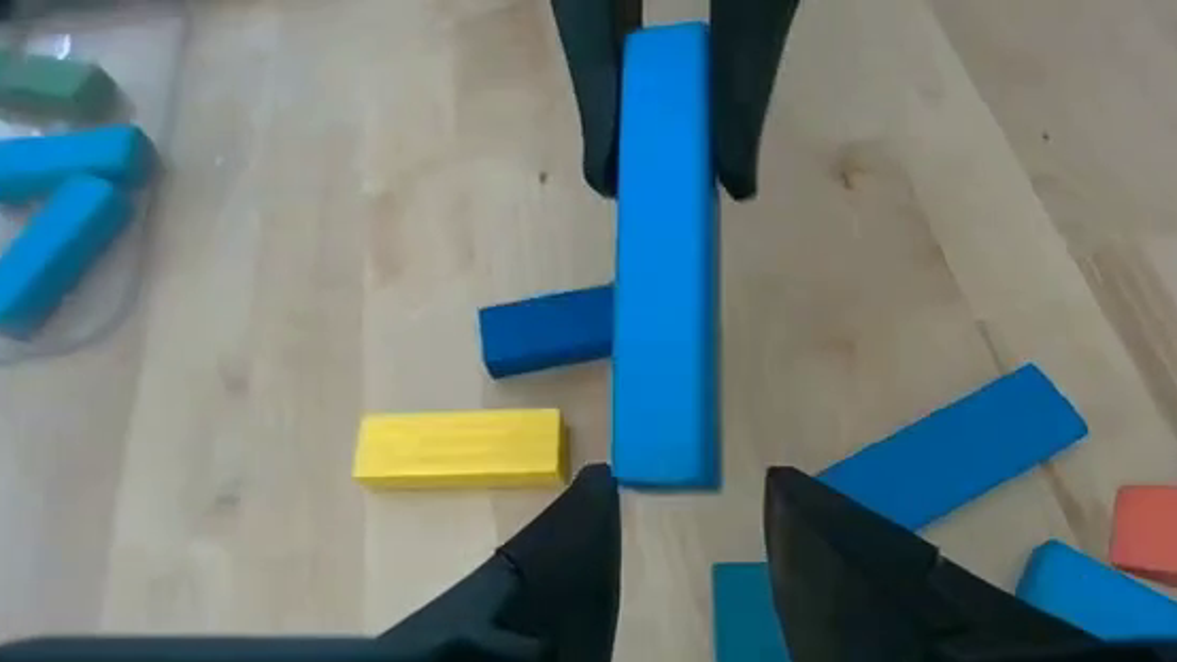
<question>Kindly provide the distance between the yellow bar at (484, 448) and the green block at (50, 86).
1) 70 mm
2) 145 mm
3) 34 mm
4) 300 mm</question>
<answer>4</answer>
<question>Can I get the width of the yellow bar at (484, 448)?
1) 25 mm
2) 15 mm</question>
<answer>1</answer>
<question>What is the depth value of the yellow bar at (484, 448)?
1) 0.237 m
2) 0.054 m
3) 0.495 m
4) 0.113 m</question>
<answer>1</answer>
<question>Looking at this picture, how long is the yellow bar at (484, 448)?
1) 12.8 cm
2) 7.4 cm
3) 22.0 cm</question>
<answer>2</answer>
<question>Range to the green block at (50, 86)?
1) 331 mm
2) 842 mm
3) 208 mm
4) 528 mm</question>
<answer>1</answer>
